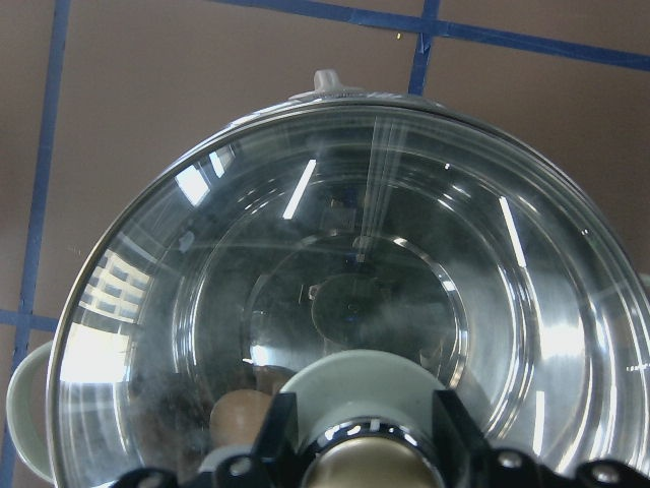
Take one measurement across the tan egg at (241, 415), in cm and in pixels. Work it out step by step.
Physical span: about 2.8 cm
Edge pixels: (241, 389), (241, 443)
Span in pixels = 443 - 389 = 54 px
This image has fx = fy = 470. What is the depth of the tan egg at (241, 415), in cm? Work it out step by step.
Depth = focal length * physical span / span in pixels = 470 * 2.8 / 54 = 24.4 cm
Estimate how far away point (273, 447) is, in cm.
11.8
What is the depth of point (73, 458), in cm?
18.1
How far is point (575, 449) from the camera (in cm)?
20.0
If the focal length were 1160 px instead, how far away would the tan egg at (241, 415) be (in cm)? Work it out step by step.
Depth = focal length * physical span / span in pixels = 1160 * 2.8 / 54 = 60.1 cm
